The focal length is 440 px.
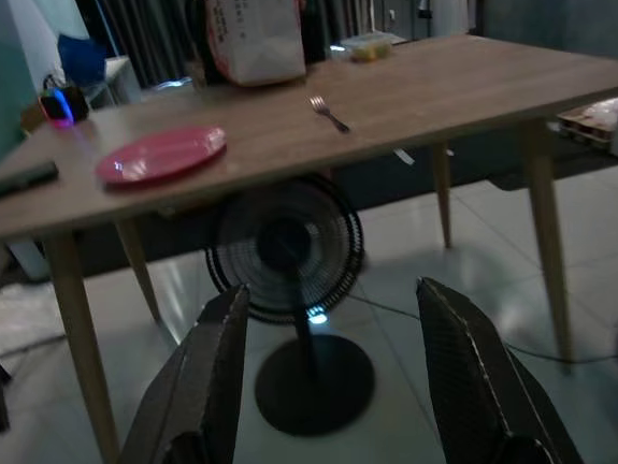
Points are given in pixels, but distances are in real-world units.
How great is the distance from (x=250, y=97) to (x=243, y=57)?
0.290 ft

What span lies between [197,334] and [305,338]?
96.6 centimetres

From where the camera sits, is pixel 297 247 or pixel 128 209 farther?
pixel 297 247

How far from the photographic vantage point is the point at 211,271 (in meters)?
0.87

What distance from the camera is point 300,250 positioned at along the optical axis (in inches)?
35.73

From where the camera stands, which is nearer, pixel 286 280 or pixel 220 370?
pixel 220 370

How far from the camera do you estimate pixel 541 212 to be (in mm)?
852

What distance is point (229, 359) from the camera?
78 mm

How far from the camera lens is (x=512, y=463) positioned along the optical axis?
67mm

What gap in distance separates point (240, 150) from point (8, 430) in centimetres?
107.7

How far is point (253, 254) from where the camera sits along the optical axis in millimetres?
894

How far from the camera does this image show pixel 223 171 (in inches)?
23.94

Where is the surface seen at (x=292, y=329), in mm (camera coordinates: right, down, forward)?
(-48, 291, 1313)

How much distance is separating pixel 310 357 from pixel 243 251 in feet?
1.11

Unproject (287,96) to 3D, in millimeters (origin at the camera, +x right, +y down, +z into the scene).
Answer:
(-43, -271, 882)

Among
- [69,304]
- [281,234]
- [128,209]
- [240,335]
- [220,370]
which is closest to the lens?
[220,370]

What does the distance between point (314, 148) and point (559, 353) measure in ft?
2.68

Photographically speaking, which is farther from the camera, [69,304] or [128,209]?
[69,304]

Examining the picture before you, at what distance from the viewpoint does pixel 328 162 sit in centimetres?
58.9

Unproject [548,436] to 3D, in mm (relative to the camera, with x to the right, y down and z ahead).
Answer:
(36, 31, 67)

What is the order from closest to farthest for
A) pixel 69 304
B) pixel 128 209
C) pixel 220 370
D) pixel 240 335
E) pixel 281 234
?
pixel 220 370, pixel 240 335, pixel 128 209, pixel 69 304, pixel 281 234

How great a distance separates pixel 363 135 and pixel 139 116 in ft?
1.84

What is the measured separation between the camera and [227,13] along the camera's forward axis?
34.84 inches
